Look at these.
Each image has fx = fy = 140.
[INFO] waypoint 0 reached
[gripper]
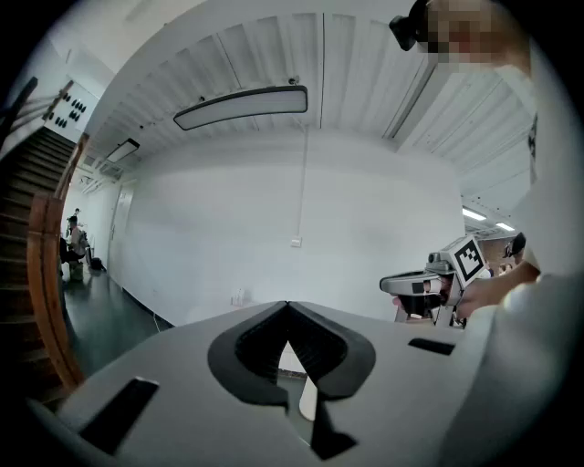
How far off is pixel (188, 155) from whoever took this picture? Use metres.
1.51 metres.
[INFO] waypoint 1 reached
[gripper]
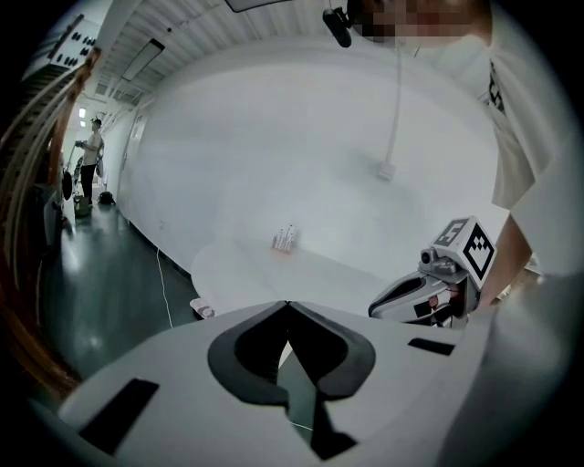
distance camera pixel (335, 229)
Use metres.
0.77 metres.
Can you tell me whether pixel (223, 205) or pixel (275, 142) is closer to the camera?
Pixel (275, 142).
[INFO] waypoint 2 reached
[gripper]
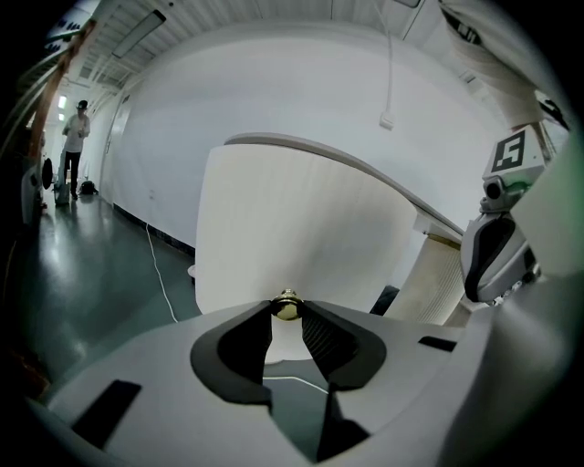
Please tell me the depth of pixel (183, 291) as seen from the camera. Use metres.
0.68 metres.
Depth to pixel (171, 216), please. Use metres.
0.97 metres.
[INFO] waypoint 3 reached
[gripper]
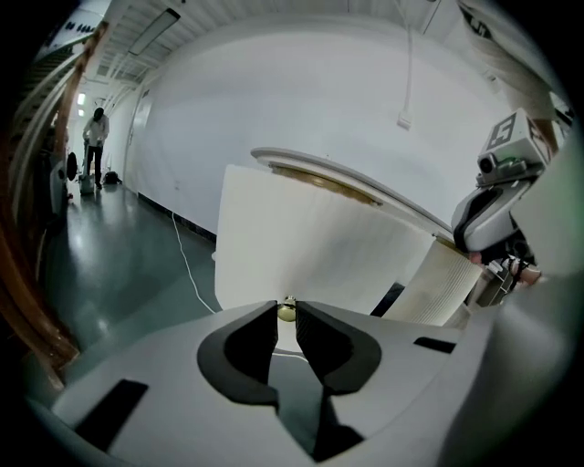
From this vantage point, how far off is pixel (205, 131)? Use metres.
0.93 metres.
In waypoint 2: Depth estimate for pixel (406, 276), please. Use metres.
0.80 metres.
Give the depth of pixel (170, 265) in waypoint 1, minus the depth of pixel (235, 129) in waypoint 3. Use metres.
0.34 metres.
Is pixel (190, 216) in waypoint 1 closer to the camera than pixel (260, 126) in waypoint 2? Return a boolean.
False
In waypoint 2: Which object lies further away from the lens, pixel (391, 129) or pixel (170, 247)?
Pixel (170, 247).
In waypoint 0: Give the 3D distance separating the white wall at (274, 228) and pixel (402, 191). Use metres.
1.33 metres.
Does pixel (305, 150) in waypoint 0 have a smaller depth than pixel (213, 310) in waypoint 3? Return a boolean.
False
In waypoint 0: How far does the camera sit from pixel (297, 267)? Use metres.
1.16 metres.
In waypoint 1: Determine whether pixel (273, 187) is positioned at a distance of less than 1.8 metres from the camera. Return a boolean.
True
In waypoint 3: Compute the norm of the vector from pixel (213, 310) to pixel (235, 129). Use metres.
1.26 metres.
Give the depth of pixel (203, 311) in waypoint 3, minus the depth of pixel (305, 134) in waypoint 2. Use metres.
-0.11 metres.
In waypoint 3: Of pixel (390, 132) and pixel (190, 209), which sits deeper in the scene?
Pixel (190, 209).
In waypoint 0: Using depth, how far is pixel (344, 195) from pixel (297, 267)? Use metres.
0.78 metres.
